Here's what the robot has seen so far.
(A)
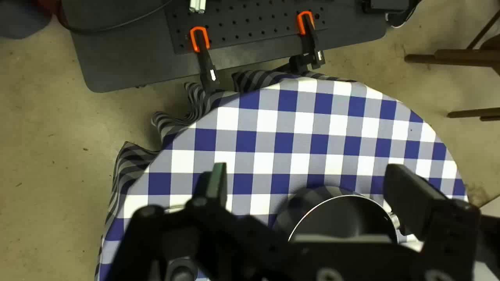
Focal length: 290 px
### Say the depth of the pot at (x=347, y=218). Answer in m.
Somewhere near 0.63 meters.

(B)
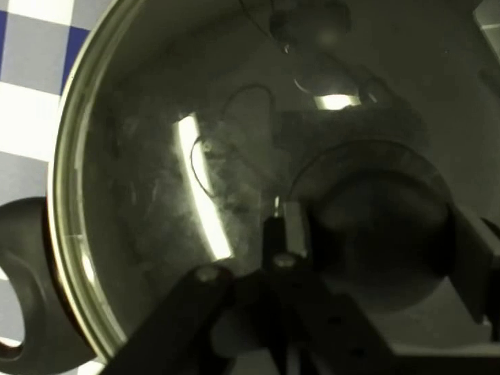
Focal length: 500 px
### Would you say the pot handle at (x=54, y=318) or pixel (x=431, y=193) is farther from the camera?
The pot handle at (x=54, y=318) is further.

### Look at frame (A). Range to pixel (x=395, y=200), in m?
Somewhere near 0.15 meters.

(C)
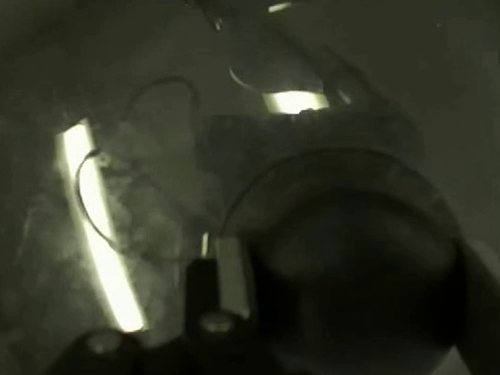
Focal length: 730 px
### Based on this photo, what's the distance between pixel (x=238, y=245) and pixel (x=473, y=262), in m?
Straight line: 0.05 meters.

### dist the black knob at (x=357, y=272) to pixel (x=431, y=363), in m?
That's roughly 0.03 meters.

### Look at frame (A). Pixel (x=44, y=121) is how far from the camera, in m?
Pixel (x=44, y=121) sits about 1.19 meters away.

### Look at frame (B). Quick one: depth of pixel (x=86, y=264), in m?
Looks like 0.21 meters.

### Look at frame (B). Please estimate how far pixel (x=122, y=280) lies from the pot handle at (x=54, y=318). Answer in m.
Looks like 0.04 meters.

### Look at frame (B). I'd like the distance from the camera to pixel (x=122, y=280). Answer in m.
Maybe 0.21 meters.

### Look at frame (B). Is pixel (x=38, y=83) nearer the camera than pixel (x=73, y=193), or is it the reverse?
Going with pixel (x=73, y=193).

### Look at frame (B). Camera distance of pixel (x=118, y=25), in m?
The depth is 0.20 meters.

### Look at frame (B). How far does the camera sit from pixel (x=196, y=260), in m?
Around 0.22 meters.

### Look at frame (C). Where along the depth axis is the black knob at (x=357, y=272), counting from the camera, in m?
Somewhere near 0.16 meters.

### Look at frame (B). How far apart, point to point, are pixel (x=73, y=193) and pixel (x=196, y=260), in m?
0.06 meters or so.

